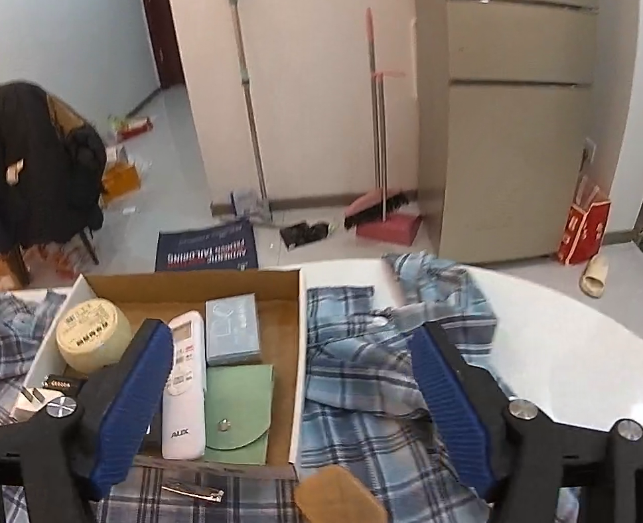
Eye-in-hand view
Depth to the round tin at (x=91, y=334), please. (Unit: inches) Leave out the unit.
12.3

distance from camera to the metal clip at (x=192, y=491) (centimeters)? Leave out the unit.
25.8

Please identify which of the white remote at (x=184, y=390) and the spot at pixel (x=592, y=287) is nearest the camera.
white remote at (x=184, y=390)

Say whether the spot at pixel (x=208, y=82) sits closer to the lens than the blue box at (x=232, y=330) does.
no

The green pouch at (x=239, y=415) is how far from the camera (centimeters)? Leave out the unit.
29.9

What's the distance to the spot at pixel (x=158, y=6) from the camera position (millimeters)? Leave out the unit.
3368

